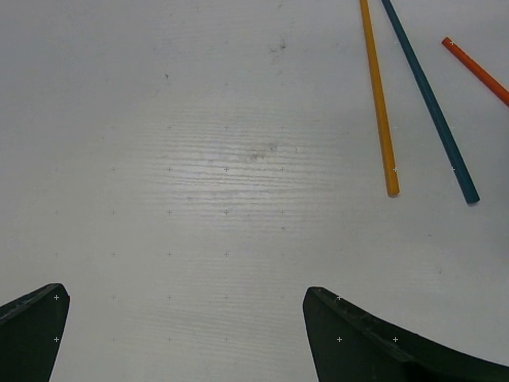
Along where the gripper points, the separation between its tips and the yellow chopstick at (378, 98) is 19.1 cm.
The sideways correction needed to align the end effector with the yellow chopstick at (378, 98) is 13.6 cm right.
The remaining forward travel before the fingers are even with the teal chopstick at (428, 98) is 18.5 cm.
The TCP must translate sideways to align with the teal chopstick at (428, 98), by 16.9 cm right.
